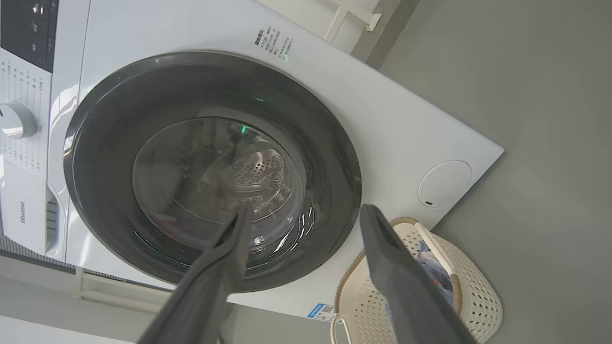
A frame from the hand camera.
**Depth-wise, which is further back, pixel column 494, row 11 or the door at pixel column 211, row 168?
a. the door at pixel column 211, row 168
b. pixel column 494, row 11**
b

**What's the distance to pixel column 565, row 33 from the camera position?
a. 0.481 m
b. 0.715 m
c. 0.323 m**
a

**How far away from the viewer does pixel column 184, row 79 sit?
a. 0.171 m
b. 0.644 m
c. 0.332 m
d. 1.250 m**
c

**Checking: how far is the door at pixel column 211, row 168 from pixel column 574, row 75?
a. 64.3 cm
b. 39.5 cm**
a

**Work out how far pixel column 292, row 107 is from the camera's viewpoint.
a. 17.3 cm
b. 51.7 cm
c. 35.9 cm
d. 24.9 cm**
c

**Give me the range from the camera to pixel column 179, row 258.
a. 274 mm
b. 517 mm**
b

